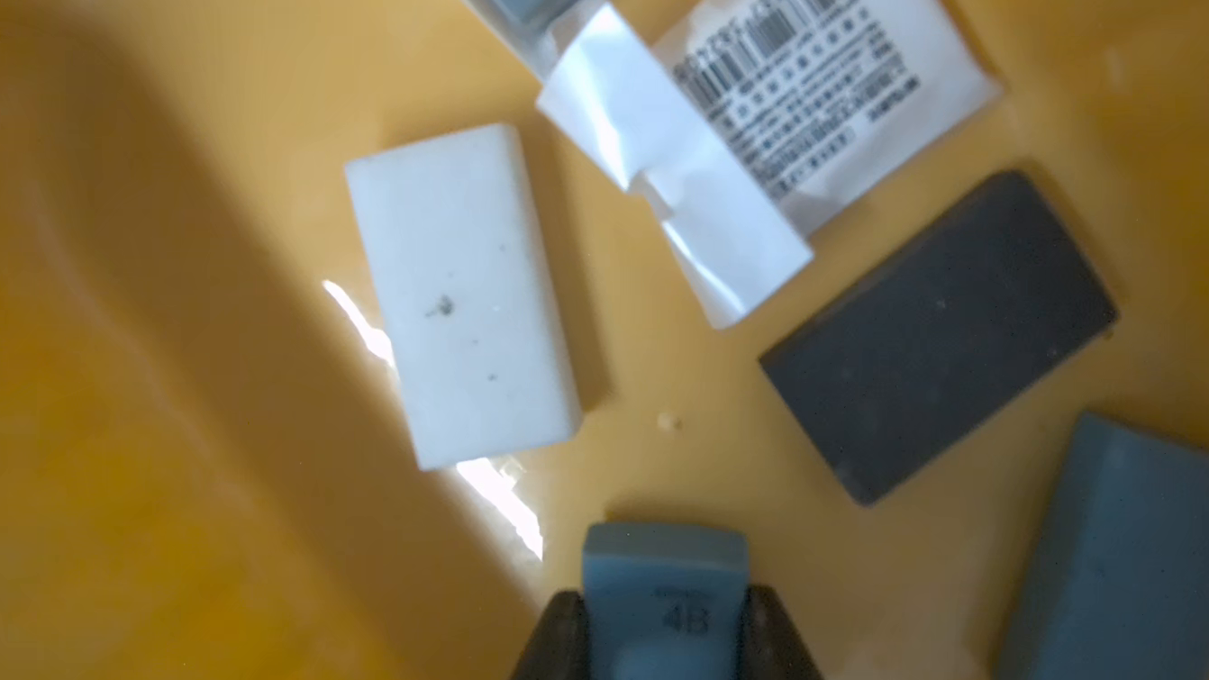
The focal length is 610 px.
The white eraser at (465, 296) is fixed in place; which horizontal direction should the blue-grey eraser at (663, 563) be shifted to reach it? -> left
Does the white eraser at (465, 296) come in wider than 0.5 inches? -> Yep.
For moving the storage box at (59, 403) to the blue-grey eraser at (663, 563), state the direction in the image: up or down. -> down
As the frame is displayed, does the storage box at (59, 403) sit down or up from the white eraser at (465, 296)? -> down
